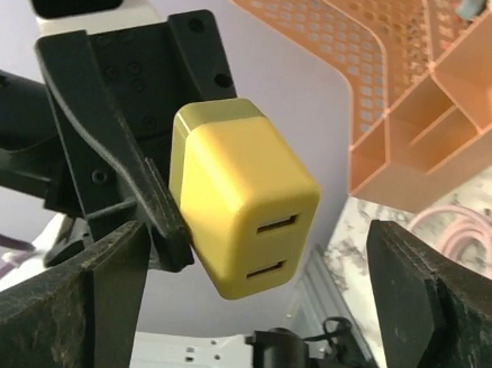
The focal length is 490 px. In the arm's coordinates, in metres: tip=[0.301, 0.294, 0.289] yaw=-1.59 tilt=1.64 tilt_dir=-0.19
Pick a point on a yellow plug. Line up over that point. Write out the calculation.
Yellow plug: at (244, 187)
Spot straight below the gripper: (259, 229)
Offset right in the picture ≈ 0.025 m, after correcting for the viewing angle (in raw pixels, the point is left of the landing spot)
Offset up in the picture ≈ -0.014 m, after correcting for the viewing angle (in raw pixels, the point is above the landing spot)
Picture right, in the arm's axes = (cos(yaw), sin(yaw)) = (cos(-1.59), sin(-1.59)) = (-0.019, -1.000)
Picture up, in the arm's axes = (-sin(yaw), cos(yaw)) = (1.000, -0.019)
Move = offset right × picture right + offset up × picture up = 0.025 × (-0.019, -1.000) + (-0.014) × (1.000, -0.019) = (-0.014, -0.025) m
New position = tip + move = (0.301, 0.294) + (-0.014, -0.025) = (0.287, 0.269) m
Length of the move = √((-0.014)² + (-0.025)²) = 0.029 m
Lined up to begin with (within 0.02 m)? 0.029 ≥ 0.02, so no
